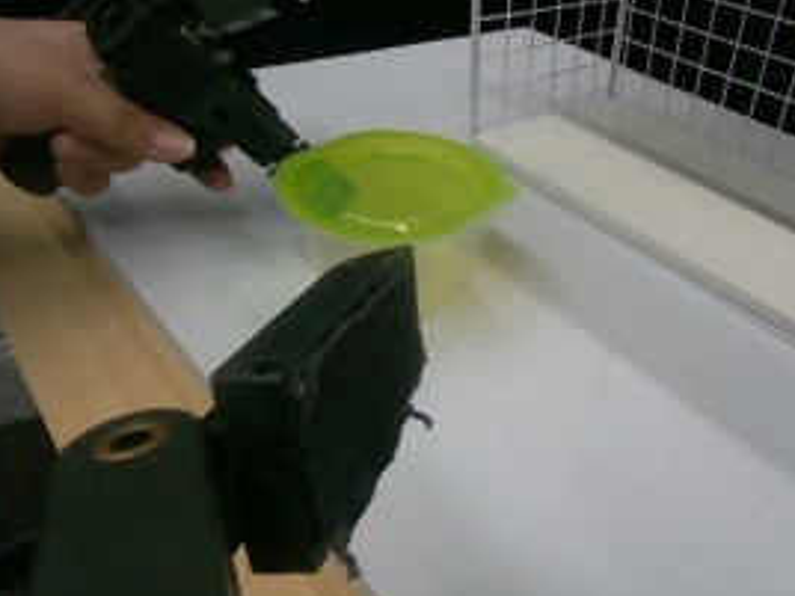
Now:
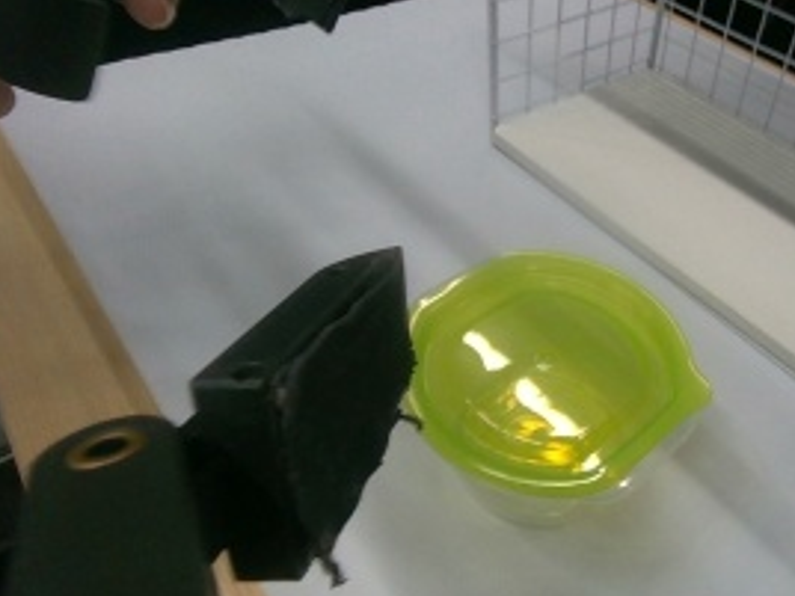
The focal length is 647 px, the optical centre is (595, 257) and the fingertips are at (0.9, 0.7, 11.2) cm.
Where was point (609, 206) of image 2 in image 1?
[580, 190]
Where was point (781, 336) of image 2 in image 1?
[740, 285]
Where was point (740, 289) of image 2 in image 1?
[699, 250]
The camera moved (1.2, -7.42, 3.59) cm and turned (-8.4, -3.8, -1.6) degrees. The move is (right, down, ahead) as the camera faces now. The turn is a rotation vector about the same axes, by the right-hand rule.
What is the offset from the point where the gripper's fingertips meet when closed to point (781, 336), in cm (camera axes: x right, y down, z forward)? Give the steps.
Same point in image 1: (740, 285)
Lens distortion: small
With the camera's turn undone = (740, 285) rotated by (8.4, 3.8, 1.6) degrees = (787, 194)
Shift in y = 194 - 336 = -142 px
Pixels from centre = 194 - 257 = -63 px
Depth = (focal length × move down - pixels from centre × move ahead) / shift = (647 × (-7.42) - (-63) × 3.59) / (-142) = (-4800.74 - (-226.17)) / (-142) = -4574.57 / (-142) = 32.2 cm
Right of the camera = (x - centre x) × depth / focal length = (781 - 595) × 32.2 / 647 = 9.3 cm
Down from the camera = (y - centre y) × depth / focal length = (336 - 257) × 32.2 / 647 = 3.9 cm
From the fingertips = (right, down, depth) - fingertips = (9.3, 3.9, 32.2) - (0.9, 0.7, 11.2) = (8.4, 3.2, 21.0) cm
If I closed now, would that point be between the fingertips? no
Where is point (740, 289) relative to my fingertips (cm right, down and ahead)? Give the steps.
Same point in image 1: (699, 250)
Lens distortion: small
With the camera's turn undone = (699, 250) rotated by (8.4, 3.8, 1.6) degrees = (747, 157)
Shift in y = 157 - 289 = -132 px
Pixels from centre = 157 - 257 = -100 px
Depth = (focal length × move down - pixels from centre × move ahead) / shift = (647 × (-7.42) - (-100) × 3.59) / (-132) = (-4800.74 - (-359)) / (-132) = -4441.74 / (-132) = 33.6 cm
Right of the camera = (x - centre x) × depth / focal length = (740 - 595) × 33.6 / 647 = 7.5 cm
Down from the camera = (y - centre y) × depth / focal length = (289 - 257) × 33.6 / 647 = 1.7 cm
From the fingertips = (right, down, depth) - fingertips = (7.5, 1.7, 33.6) - (0.9, 0.7, 11.2) = (6.6, 1.0, 22.4) cm
If I closed now, would that point be between the fingertips? no
